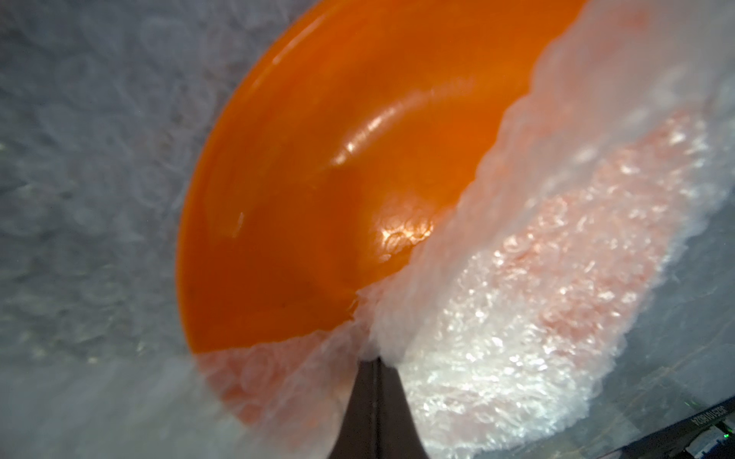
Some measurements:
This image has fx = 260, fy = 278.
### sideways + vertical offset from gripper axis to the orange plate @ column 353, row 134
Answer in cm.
Left: 0.4 cm, up: 7.7 cm.

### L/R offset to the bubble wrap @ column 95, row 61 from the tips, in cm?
Left: 5.9 cm.

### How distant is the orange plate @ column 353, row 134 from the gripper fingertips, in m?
0.078 m.

